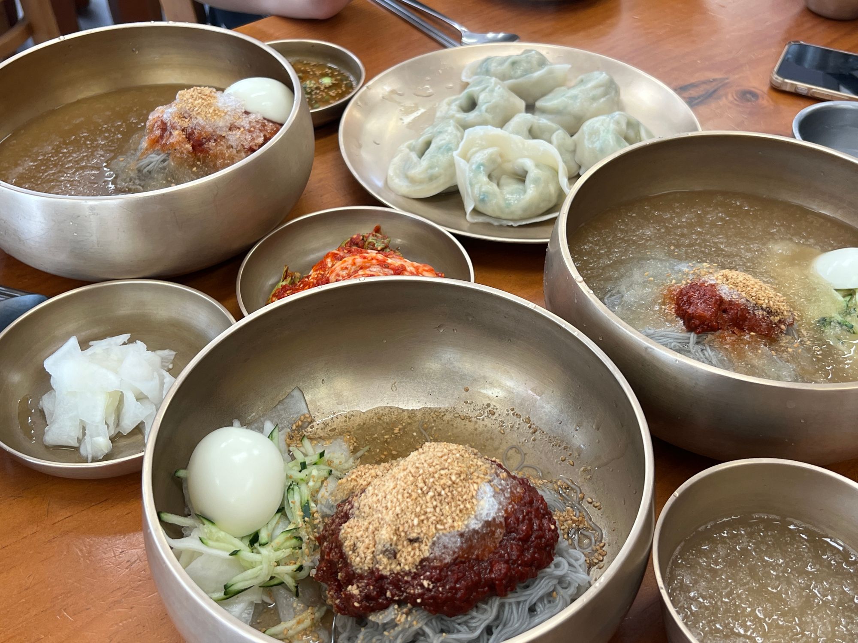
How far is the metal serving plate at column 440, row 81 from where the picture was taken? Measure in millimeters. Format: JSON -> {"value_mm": 753}
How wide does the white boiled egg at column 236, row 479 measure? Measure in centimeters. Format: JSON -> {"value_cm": 4.4}
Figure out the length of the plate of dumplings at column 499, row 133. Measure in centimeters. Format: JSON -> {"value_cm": 22.6}
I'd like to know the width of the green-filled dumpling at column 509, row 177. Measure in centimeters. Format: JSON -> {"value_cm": 7.2}
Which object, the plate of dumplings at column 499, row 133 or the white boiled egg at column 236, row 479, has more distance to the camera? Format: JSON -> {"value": "plate of dumplings"}
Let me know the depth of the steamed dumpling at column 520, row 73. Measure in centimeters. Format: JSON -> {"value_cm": 73.9}
